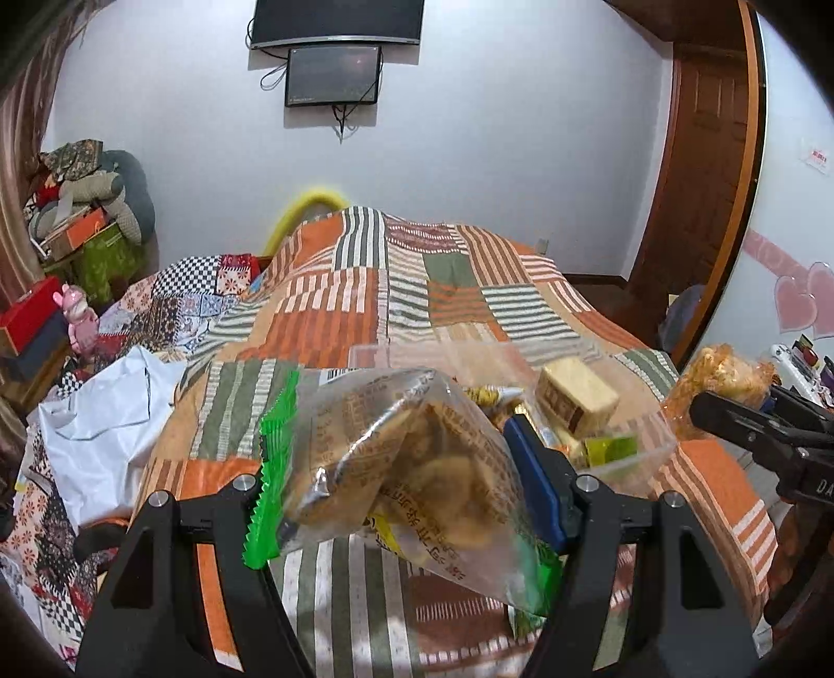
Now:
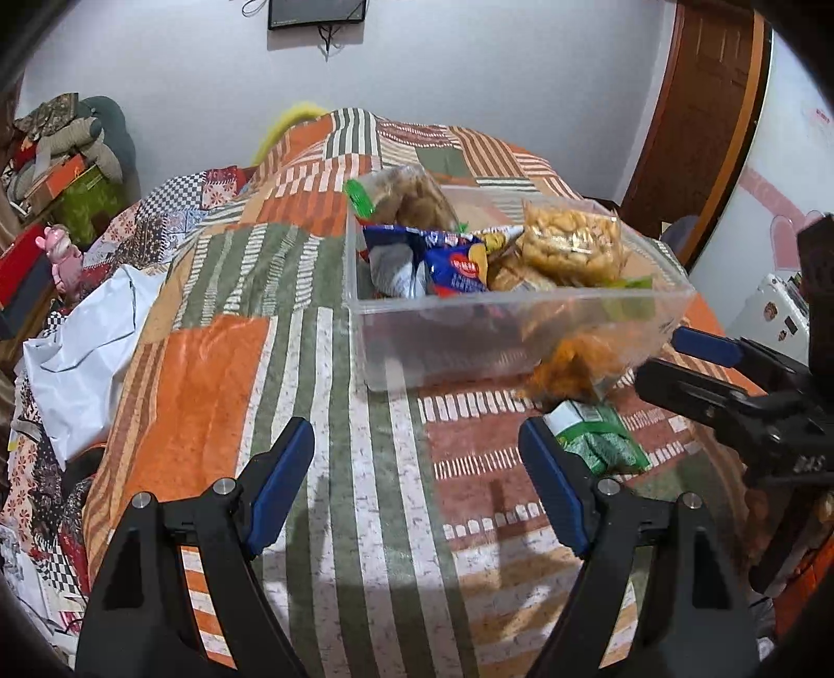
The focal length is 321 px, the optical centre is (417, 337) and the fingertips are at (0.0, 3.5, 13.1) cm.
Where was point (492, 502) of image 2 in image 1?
[460, 639]
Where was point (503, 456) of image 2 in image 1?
[474, 604]
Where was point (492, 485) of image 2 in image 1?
[461, 628]
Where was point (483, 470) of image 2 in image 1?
[456, 614]
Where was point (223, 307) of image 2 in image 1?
[237, 448]
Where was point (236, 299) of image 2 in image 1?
[249, 443]
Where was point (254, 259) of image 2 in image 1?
[264, 400]
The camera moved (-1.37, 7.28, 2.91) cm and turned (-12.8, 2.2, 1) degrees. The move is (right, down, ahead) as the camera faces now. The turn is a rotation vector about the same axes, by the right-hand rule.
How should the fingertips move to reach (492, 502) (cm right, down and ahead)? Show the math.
Match in image 1: (460, 639)
Lens distortion: too large to triangulate
Depth by eye ~ 14.2 cm
Right of the camera ~ 3.7 cm
Down from the camera ~ 8.3 cm
Offset = (right, down, depth) - fingertips = (3.7, 8.3, 14.2) - (0.0, 3.5, 13.1) = (3.7, 4.8, 1.1) cm
Between the fingers? no
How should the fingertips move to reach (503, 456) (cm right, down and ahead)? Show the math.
Match in image 1: (474, 604)
Lens distortion: too large to triangulate
Depth by eye ~ 16.4 cm
Right of the camera ~ 4.7 cm
Down from the camera ~ 6.6 cm
Offset = (right, down, depth) - fingertips = (4.7, 6.6, 16.4) - (0.0, 3.5, 13.1) = (4.7, 3.1, 3.3) cm
Between the fingers? no
